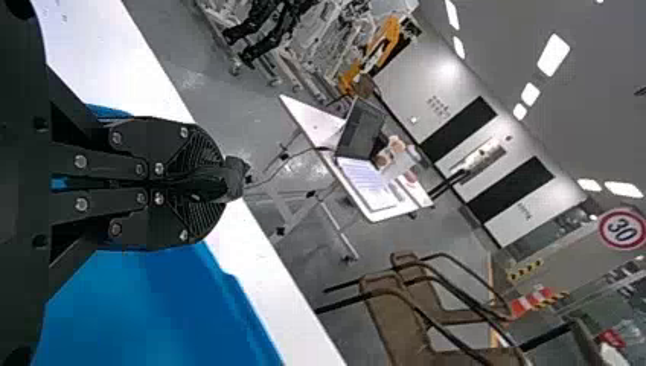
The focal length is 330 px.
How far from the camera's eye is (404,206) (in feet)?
4.994

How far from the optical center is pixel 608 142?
4873 millimetres

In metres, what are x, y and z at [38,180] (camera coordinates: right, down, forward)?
(-0.075, 0.000, 0.085)

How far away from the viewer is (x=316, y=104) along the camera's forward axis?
442.4 centimetres

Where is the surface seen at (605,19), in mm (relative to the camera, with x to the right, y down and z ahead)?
(2585, -1515, 3066)

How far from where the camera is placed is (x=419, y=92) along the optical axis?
847.4 centimetres

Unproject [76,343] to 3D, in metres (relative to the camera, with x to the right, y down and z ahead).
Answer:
(-0.194, 0.125, 0.253)

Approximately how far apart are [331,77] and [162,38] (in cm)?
348.6

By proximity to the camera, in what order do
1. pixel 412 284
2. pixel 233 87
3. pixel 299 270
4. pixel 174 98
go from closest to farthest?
pixel 174 98 → pixel 412 284 → pixel 299 270 → pixel 233 87

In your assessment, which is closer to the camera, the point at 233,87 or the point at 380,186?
the point at 380,186

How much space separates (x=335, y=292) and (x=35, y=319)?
2001 mm

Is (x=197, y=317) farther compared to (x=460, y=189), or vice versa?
(x=460, y=189)

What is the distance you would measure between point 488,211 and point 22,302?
9891 millimetres

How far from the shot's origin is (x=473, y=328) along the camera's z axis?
3.567 m

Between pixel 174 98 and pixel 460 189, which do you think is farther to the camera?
pixel 460 189

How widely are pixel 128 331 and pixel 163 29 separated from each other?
2987 millimetres

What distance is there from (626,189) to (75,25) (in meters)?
7.362

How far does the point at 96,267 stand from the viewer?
300 millimetres

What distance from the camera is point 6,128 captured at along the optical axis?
0.082m

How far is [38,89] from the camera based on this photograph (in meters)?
0.087

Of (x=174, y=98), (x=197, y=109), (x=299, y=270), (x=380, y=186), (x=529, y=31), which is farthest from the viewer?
(x=529, y=31)

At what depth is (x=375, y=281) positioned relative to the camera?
1468 mm

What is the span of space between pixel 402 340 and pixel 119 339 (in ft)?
4.146
